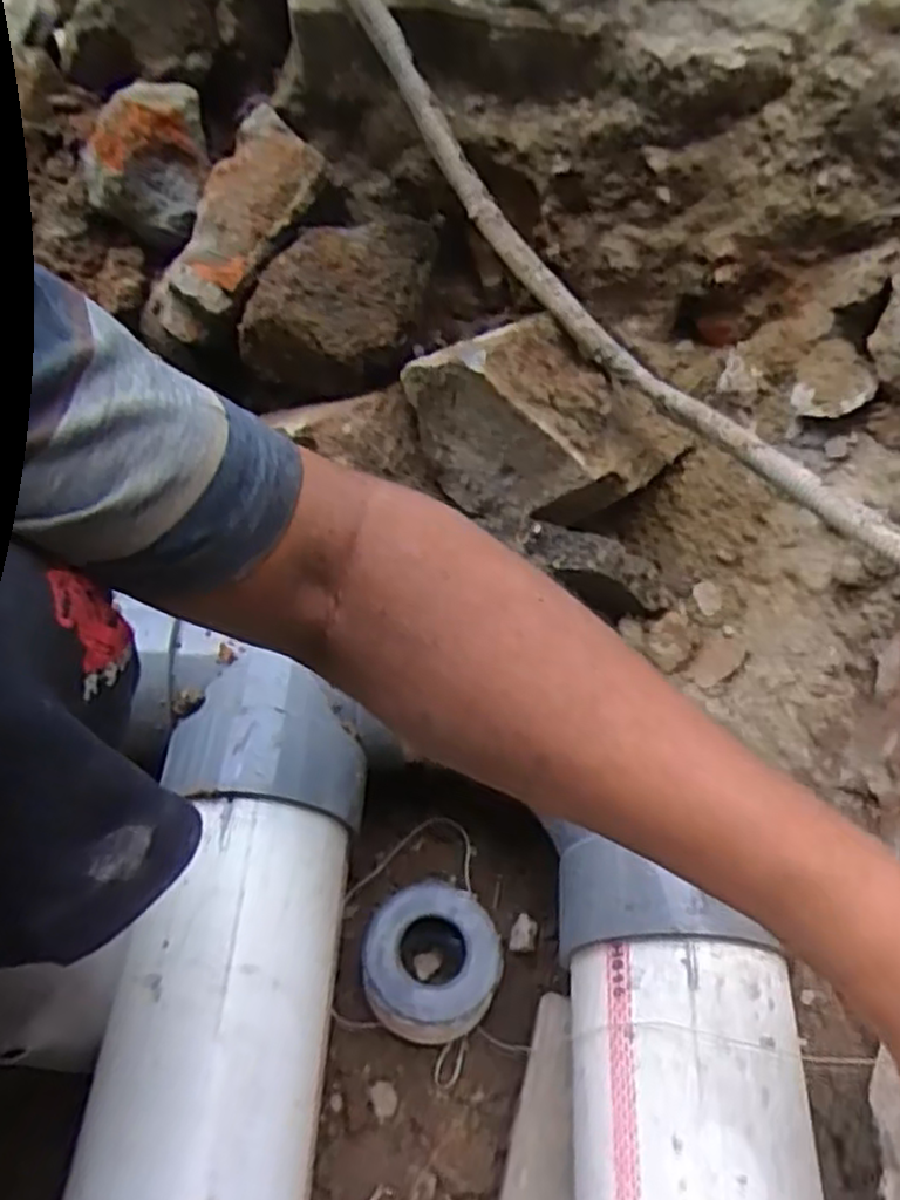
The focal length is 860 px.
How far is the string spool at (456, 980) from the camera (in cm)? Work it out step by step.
Opposite edges: (431, 880), (431, 1046)
Actual span: about 10.8 cm
Span in the image = 1046 - 880 = 166 px
Depth = focal length * actual span / span in the image = 860 * 10.8 / 166 = 56.0 cm
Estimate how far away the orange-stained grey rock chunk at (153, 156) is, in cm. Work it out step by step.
Opposite edges: (148, 82), (148, 244)
Actual span: about 12.0 cm
Span in the image = 244 - 82 = 162 px
Depth = focal length * actual span / span in the image = 860 * 12.0 / 162 = 63.7 cm
